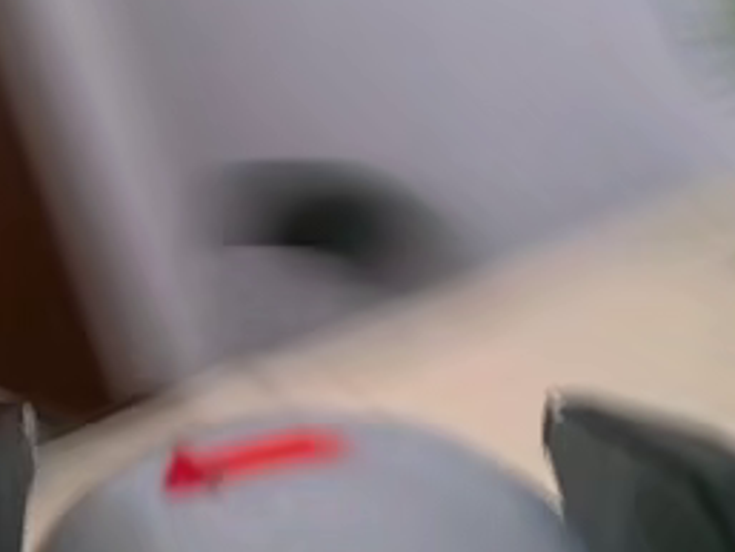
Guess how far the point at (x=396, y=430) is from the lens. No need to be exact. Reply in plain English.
The point at (x=396, y=430) lies at roughly 0.10 m from the camera.
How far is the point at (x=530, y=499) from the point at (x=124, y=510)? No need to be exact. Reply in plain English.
The straight-line distance between the point at (x=530, y=499) and the point at (x=124, y=510) is 0.03 m.
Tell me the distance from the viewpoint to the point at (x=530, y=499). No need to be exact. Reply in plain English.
The camera depth at the point at (x=530, y=499) is 0.10 m.
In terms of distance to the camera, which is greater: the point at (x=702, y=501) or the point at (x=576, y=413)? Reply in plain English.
As for the point at (x=702, y=501) and the point at (x=576, y=413), the farther away is the point at (x=576, y=413).
